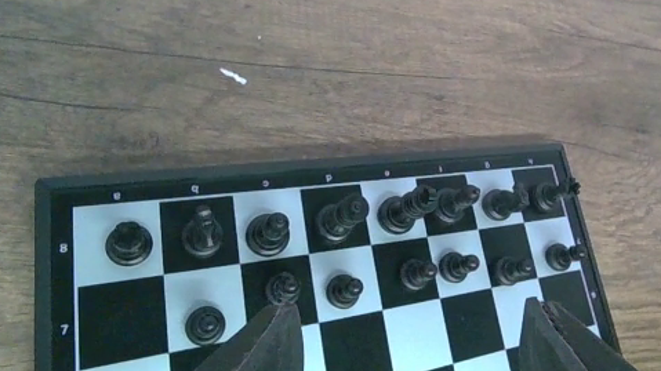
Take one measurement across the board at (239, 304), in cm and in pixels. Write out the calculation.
Actual size ≈ 28.2 cm
Endpoints: (36, 304), (606, 304)
Apparent size = 606 - 36 = 570 px
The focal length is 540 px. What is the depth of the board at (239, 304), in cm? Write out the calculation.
Depth = focal length × actual size / apparent size = 540 × 28.2 / 570 = 26.7 cm
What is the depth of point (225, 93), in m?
0.28
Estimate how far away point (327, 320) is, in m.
0.25
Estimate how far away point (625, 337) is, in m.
0.33
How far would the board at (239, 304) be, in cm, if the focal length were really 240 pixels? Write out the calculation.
Depth = focal length × actual size / apparent size = 240 × 28.2 / 570 = 11.9 cm
